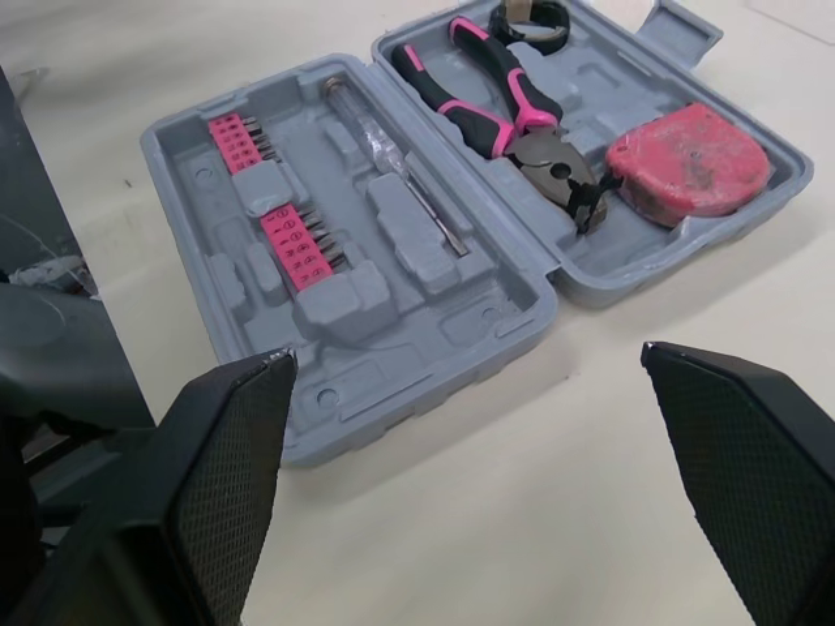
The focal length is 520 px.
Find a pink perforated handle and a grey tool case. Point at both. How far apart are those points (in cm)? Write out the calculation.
Pink perforated handle: pixel (305, 266), depth ≈ 20.9 cm
Grey tool case: pixel (412, 322), depth ≈ 19.9 cm
Gap in the image plane ≈ 4.9 cm
Depth gap = 20.9 - 19.9 = 1.0 cm
Straight-line distance = sqrt(gap in the image plane^2 + depth gap^2) = sqrt(4.9^2 + 1.0^2) = 5.0 cm
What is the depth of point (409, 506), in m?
0.173
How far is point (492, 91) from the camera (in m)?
0.267
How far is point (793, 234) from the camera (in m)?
0.217
